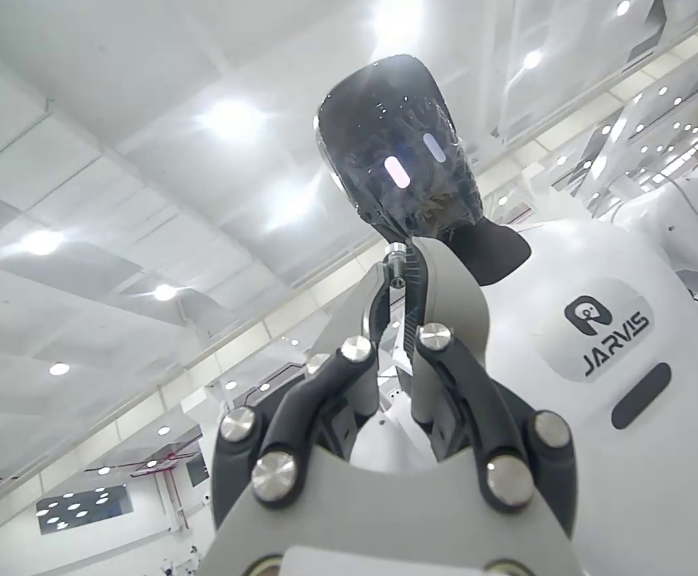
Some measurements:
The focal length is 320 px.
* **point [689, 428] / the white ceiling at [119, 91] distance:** 15.8 feet
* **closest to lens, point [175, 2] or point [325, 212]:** point [175, 2]
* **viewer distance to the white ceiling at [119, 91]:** 11.3 feet
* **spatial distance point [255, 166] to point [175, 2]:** 6.2 feet
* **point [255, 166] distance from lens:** 14.3 feet
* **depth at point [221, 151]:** 13.5 feet
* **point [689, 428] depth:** 0.8 feet
